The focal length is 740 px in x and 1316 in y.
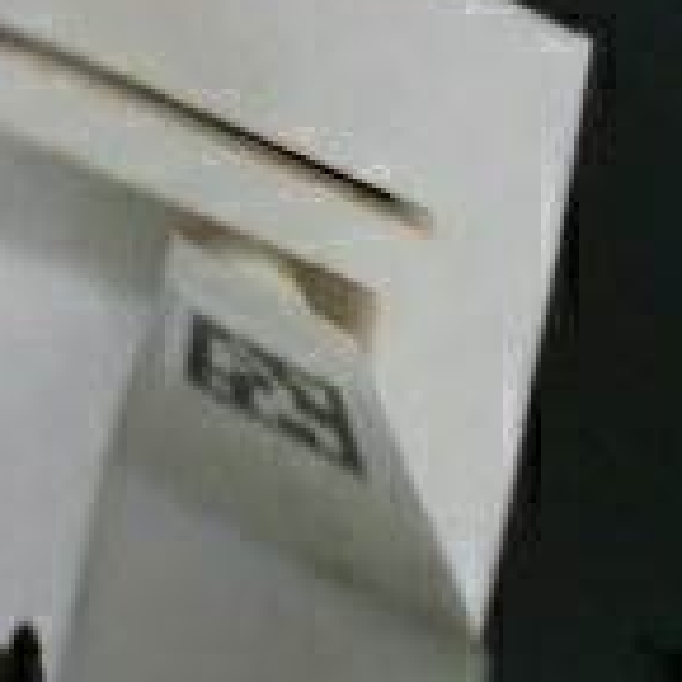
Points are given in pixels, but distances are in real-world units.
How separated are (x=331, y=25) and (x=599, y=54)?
0.184 ft

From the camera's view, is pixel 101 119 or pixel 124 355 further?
pixel 124 355

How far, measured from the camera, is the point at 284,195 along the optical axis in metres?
0.12

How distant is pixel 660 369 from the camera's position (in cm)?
15.0

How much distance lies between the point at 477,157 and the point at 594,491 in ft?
0.17

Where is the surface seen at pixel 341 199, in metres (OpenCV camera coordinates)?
(0.000, -0.013, 0.119)

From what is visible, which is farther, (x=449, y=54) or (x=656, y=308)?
(x=656, y=308)

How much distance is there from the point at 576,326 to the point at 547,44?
39mm

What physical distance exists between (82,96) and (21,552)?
55mm

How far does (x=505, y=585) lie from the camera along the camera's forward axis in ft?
0.50

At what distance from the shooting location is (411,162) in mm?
119

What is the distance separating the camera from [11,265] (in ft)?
0.43

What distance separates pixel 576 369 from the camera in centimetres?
14.8

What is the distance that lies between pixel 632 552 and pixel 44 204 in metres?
0.12

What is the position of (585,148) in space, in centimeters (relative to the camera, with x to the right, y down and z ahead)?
(4.6, -2.0, 14.3)

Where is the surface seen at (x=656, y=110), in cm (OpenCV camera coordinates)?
(5.9, -2.4, 14.4)

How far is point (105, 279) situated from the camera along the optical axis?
0.13 metres

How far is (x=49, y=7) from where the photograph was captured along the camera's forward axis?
11.0 centimetres

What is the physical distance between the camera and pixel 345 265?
4.74 inches

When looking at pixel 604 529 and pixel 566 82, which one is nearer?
pixel 566 82

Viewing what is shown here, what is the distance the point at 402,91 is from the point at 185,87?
0.03 metres
